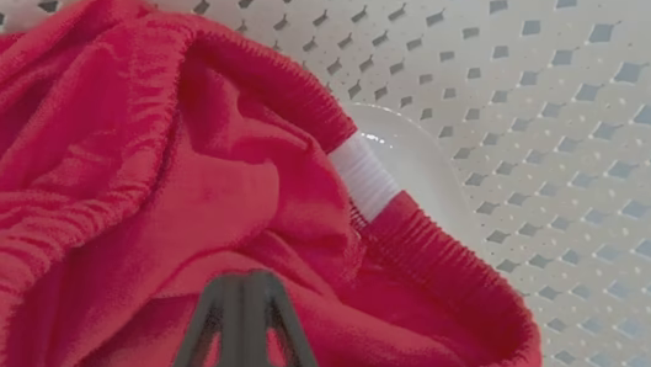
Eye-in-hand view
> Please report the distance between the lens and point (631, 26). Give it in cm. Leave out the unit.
14.6
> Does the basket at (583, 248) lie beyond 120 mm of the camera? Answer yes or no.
yes
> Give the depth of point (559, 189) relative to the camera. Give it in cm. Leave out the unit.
18.5
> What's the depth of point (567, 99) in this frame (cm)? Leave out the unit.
16.9
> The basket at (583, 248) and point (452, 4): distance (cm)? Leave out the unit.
8.0
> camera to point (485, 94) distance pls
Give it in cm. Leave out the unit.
18.9
